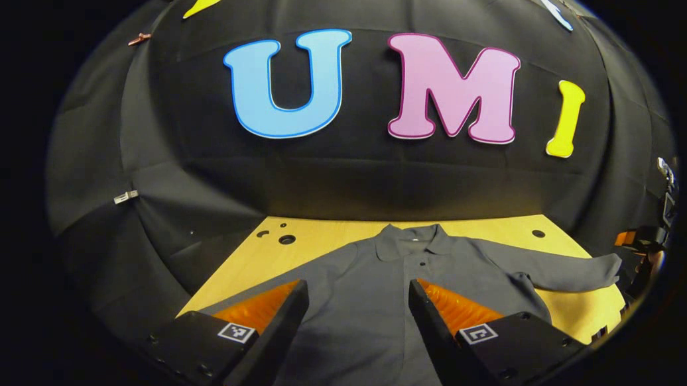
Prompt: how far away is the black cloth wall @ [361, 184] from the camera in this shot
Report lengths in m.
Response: about 0.582 m

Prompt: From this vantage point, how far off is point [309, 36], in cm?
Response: about 36.2 cm

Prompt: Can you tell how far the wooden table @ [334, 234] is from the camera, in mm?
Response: about 631 mm

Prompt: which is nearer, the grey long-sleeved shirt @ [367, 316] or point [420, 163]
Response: the grey long-sleeved shirt @ [367, 316]

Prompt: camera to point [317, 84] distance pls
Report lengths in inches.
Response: about 16.8 in

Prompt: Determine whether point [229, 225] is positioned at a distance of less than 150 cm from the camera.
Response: yes

